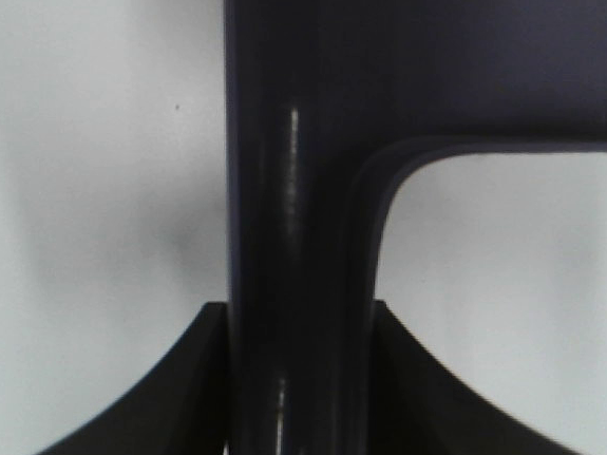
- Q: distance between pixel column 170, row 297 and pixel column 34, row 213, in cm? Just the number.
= 4.9
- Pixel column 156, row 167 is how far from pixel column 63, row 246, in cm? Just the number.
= 3.8
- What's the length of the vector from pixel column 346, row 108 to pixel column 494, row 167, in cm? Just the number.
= 7.3
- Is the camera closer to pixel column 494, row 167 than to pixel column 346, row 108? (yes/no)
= no
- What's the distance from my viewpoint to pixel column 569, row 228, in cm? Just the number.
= 17.9
